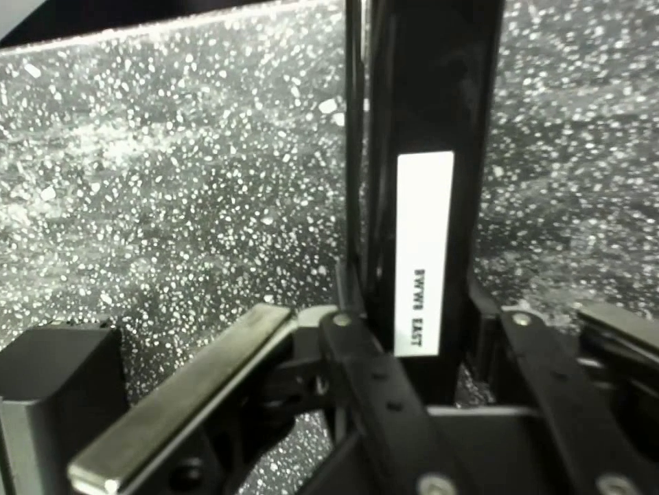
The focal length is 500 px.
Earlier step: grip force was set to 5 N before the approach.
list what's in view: A glossy black long object with a white label, dark gripper fingers and linkages, a dark block at the left, and a speckled surface.
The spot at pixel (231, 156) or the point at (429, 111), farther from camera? spot at pixel (231, 156)
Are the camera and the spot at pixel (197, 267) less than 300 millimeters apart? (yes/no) yes
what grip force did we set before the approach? The grip force was set to 5 N.
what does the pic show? A gripper's dark fingers are positioned around a shiny black object with a white printed label, over a grey surface with white flecks.
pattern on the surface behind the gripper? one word Speckled
